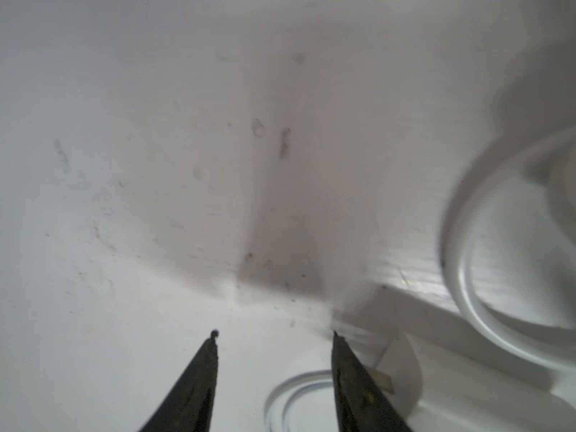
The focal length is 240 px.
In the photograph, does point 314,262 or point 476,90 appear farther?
point 314,262

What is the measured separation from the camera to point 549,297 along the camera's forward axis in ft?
0.280

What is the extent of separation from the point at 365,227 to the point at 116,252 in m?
0.113

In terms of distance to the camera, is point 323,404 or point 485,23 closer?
point 485,23

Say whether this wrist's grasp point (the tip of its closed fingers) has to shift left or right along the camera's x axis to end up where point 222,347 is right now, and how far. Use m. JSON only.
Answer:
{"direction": "left", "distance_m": 0.026}

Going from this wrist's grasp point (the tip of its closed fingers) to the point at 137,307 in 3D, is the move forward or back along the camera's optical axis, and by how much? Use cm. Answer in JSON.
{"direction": "forward", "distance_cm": 2.8}

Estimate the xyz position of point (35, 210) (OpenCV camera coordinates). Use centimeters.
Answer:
(-12.6, -0.2, 11.2)

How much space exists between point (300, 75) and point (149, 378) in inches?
6.77

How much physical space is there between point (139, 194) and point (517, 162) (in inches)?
5.11

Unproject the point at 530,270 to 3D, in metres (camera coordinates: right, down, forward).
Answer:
(0.077, 0.016, 0.083)

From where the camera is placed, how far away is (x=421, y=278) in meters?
0.090

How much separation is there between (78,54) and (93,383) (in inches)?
7.25

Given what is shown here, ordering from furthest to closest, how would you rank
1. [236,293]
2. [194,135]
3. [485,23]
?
[236,293]
[194,135]
[485,23]

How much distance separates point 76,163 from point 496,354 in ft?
0.598

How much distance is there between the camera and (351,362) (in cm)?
8.1

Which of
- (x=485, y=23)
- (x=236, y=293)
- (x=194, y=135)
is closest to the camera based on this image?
(x=485, y=23)

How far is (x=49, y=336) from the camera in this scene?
147mm

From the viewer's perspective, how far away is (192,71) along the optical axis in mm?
78

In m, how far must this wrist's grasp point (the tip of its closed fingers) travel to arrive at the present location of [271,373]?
0.036

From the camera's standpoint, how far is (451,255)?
0.281 ft

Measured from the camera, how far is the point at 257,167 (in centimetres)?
8.6

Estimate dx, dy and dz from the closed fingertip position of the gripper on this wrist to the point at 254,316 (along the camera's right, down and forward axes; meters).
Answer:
(-0.008, -0.006, 0.016)

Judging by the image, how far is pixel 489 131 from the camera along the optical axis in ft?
0.234

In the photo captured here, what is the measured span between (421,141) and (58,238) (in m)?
0.165

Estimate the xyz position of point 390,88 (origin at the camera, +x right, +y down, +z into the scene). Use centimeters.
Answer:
(2.9, -3.4, 7.1)

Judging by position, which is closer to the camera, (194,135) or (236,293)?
(194,135)

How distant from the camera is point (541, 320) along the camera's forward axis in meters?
0.089
